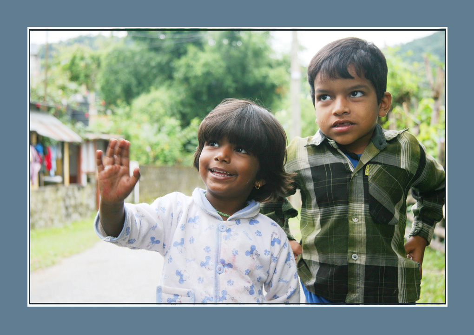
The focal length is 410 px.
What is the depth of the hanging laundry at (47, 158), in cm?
644.5
